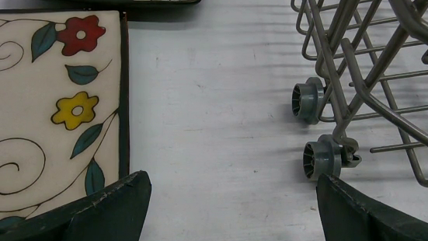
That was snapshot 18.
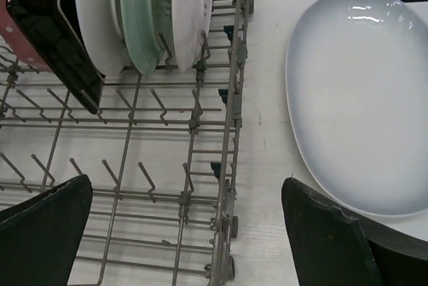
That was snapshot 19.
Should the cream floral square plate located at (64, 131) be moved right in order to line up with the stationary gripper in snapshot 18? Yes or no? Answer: yes
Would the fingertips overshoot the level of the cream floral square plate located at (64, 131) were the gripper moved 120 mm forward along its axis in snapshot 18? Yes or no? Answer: yes
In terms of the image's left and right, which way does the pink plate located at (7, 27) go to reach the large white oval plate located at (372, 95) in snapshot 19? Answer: right
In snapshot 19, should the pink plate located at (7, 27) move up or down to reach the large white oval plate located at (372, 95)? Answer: down
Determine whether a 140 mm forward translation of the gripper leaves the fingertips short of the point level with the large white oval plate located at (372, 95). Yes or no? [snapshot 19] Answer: yes
